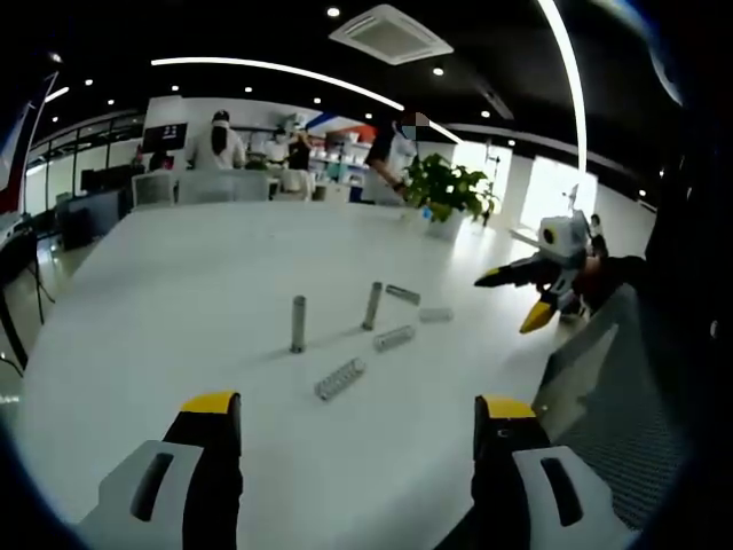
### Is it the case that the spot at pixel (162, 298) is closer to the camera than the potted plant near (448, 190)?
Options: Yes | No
Yes

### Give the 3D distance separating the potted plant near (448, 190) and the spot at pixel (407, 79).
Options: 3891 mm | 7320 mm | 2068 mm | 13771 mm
3891 mm

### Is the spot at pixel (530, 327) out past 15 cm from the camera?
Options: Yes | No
Yes

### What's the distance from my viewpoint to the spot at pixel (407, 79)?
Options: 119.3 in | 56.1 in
119.3 in

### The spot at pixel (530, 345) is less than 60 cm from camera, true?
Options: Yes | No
Yes

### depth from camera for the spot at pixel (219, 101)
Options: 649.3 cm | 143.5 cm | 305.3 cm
305.3 cm

